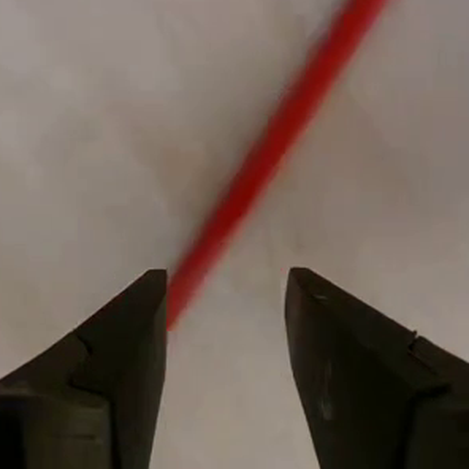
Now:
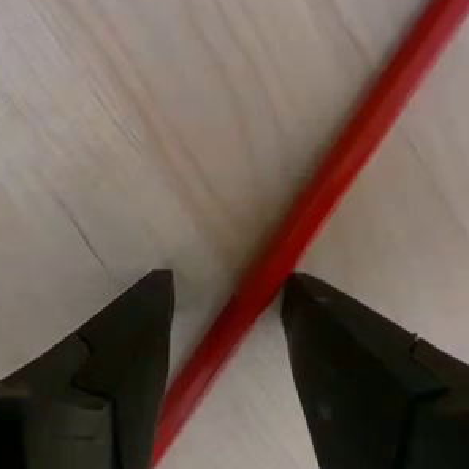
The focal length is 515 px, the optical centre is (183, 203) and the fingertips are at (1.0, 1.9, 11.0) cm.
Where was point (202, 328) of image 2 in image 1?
[178, 260]
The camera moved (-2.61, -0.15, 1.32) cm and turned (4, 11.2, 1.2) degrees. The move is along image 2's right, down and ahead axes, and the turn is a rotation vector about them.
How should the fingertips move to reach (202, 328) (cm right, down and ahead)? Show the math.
Same point in image 1: (178, 260)
Lens distortion: small
With the camera's turn undone = (178, 260) rotated by (-4, -11.2, -1.2) degrees = (77, 300)
Parallax in x = 77 - 202 = -125 px
Pixels from centre = 77 - 183 = -106 px
Depth = (focal length × move right - pixels from centre × move ahead) / parallax = (515 × (-2.61) - (-106) × 1.32) / (-125) = (-1344.15 - (-139.92)) / (-125) = -1204.23 / (-125) = 9.6 cm
Right of the camera = (x - centre x) × depth / focal length = (202 - 183) × 9.6 / 515 = 0.4 cm
Down from the camera = (y - centre y) × depth / focal length = (328 - 203) × 9.6 / 515 = 2.3 cm
Offset = (right, down, depth) - fingertips = (0.4, 2.3, 9.6) - (1.0, 1.9, 11.0) = (-0.6, 0.4, -1.4) cm
Would the fingertips close on that exact spot? yes
